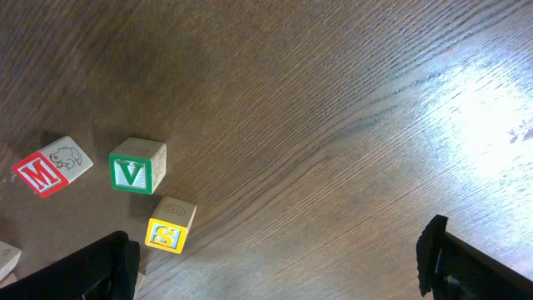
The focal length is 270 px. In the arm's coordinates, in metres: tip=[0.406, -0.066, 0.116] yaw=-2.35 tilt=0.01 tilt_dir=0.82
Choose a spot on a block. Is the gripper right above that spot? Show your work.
Block: at (48, 170)
Spot straight below the gripper: (267, 128)
Offset right in the picture ≈ -0.156 m
Offset up in the picture ≈ -0.024 m
Picture right, in the arm's axes = (cos(yaw), sin(yaw)) = (cos(-2.35), sin(-2.35)) = (-0.703, -0.711)
Picture up, in the arm's axes = (-sin(yaw), cos(yaw)) = (0.711, -0.703)
Move = offset right * picture right + offset up * picture up = -0.156 * (-0.703, -0.711) + (-0.024) * (0.711, -0.703) = (0.093, 0.128) m
Target = tip + move = (0.406, -0.066) + (0.093, 0.128) = (0.499, 0.062) m
Distance to move = sqrt(0.093^2 + 0.128^2) = 0.158 m
Lined up (within 0.02 m)? 0.158 >= 0.02, so no
